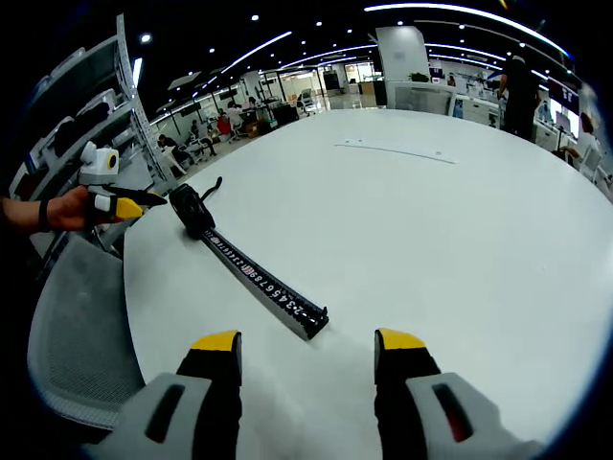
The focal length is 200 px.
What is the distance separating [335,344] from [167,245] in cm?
34.6

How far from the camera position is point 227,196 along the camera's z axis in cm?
39.3

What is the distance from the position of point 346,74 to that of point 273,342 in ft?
21.933

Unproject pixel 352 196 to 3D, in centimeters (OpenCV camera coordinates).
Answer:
(6.3, -5.9, 28.9)

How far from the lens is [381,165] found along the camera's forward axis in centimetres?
34.8

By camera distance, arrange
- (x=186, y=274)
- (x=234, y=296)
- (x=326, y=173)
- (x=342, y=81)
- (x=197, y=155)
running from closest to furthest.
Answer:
(x=234, y=296) → (x=186, y=274) → (x=326, y=173) → (x=197, y=155) → (x=342, y=81)

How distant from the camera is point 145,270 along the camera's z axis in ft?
0.911

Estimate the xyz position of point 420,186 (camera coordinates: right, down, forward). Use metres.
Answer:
(0.171, -0.079, 0.275)

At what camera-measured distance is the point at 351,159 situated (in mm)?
391

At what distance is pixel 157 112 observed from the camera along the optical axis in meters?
3.868

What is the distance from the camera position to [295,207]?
301 mm

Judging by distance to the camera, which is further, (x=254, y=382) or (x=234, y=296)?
(x=234, y=296)

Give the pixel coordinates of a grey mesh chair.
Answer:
(78, 335)

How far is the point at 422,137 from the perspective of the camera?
43.9 cm

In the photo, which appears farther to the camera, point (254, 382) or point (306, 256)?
point (306, 256)

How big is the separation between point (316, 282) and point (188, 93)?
7043 mm

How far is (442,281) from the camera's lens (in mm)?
159

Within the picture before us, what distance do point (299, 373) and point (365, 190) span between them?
25.9 cm
